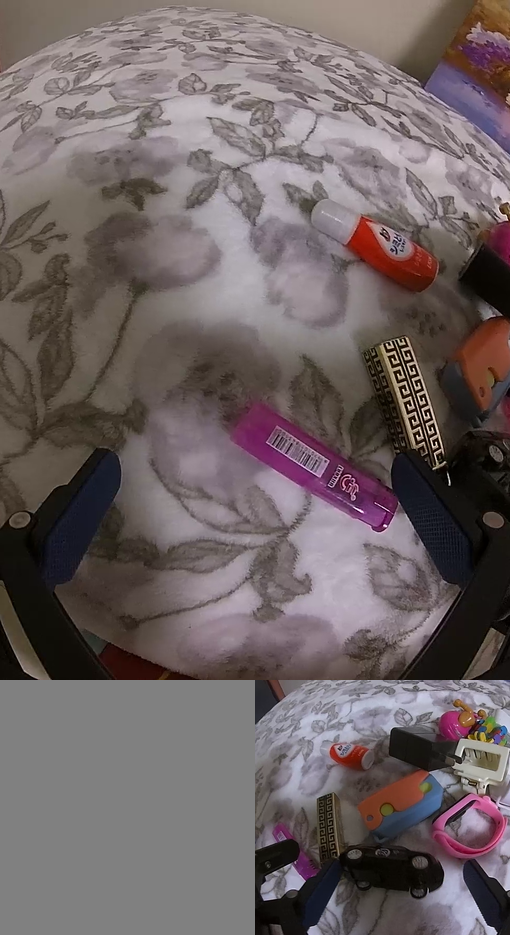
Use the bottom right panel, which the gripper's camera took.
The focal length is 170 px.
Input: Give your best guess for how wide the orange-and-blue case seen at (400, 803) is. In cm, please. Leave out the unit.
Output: 3.9
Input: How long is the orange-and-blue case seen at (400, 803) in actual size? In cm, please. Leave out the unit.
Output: 6.8
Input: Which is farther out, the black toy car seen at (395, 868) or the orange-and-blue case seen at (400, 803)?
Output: orange-and-blue case
